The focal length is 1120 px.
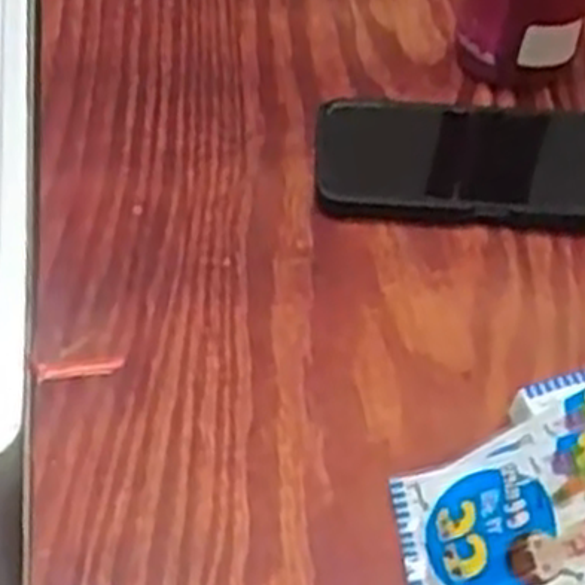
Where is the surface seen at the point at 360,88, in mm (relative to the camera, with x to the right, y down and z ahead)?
(39, -116, 644)

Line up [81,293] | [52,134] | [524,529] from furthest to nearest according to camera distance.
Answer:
[52,134] > [81,293] > [524,529]

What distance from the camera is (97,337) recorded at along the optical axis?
53.1 centimetres

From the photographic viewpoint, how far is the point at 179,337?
53.3 centimetres

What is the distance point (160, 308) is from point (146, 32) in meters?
0.216

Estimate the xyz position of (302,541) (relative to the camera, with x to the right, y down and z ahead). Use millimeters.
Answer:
(4, 103, 468)

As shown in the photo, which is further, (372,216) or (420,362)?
(372,216)

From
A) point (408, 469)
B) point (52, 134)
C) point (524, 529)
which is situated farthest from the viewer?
point (52, 134)

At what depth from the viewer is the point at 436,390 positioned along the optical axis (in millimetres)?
520

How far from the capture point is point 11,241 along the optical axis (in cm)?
74.8

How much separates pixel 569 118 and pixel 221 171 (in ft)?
0.656

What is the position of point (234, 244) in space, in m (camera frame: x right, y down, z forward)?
(-0.029, -0.024, 0.569)

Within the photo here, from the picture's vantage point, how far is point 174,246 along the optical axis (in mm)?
569

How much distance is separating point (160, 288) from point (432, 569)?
0.191m

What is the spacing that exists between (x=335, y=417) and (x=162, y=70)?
0.854 ft

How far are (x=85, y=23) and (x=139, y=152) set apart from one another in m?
0.114

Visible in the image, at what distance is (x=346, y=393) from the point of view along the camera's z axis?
517 mm

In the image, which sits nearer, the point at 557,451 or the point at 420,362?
the point at 557,451

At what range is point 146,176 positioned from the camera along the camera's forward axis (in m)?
0.612

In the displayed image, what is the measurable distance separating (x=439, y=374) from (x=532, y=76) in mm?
220

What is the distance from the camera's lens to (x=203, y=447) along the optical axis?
49.2cm

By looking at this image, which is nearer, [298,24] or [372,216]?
[372,216]

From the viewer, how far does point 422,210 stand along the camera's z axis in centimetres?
58.8
